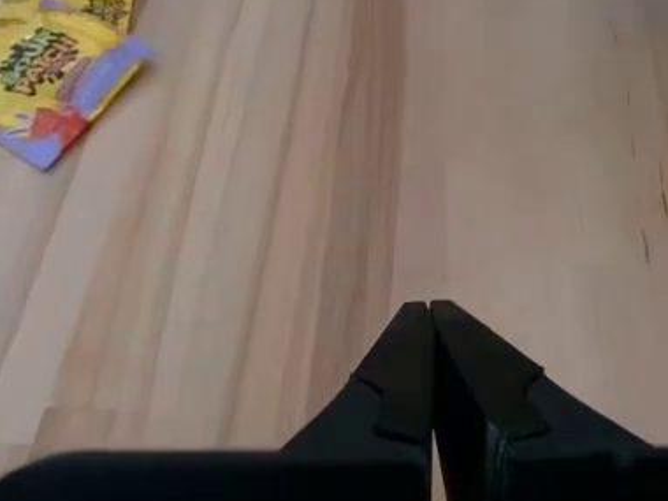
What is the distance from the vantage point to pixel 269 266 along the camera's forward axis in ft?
0.719

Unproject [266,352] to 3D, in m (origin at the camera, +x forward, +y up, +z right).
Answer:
(0.202, -0.035, -0.023)

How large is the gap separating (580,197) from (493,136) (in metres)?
0.045

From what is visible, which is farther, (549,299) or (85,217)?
(85,217)

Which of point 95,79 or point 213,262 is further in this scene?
point 95,79

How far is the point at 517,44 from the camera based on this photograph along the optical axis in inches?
10.19

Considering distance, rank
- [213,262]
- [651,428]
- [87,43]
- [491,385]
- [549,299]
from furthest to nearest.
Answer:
1. [87,43]
2. [213,262]
3. [549,299]
4. [651,428]
5. [491,385]

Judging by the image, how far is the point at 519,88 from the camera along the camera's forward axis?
9.66 inches

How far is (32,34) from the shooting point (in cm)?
29.1

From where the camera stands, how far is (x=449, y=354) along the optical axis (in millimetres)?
81

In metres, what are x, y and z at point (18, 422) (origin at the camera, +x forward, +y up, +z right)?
(0.203, -0.059, -0.108)

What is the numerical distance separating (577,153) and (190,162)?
163 mm

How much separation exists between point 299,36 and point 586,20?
0.139 meters

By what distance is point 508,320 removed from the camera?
0.195m

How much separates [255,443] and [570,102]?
18.6cm

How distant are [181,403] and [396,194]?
0.362 feet

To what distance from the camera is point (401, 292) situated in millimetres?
206

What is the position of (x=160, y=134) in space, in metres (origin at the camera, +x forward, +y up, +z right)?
(0.261, 0.053, -0.078)

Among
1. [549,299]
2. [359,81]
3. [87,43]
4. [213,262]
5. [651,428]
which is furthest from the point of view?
[87,43]

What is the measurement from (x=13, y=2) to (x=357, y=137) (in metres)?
0.211

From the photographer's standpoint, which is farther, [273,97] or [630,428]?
[273,97]

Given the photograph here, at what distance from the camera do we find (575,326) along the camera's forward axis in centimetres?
19.1

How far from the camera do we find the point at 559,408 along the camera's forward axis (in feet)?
0.211
